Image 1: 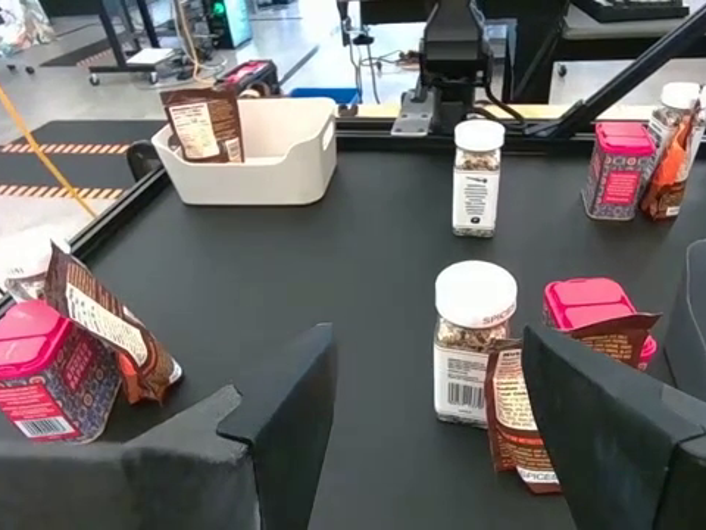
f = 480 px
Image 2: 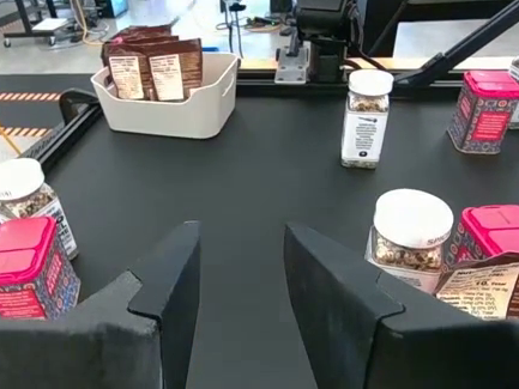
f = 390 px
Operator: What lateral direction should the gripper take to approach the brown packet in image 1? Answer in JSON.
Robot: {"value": "left"}
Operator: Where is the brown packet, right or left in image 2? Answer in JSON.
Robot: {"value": "right"}
